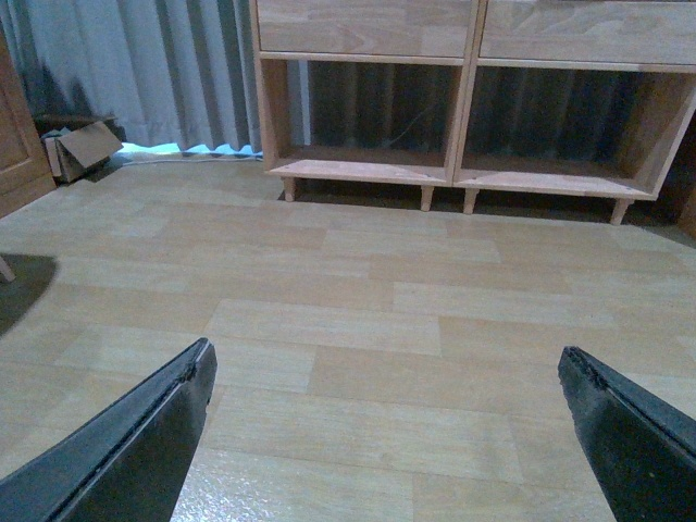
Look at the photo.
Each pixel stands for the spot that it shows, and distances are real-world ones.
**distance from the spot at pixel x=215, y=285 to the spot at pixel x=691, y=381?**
0.99 meters

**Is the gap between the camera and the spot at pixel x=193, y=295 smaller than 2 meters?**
Yep

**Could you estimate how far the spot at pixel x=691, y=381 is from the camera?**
0.80 meters

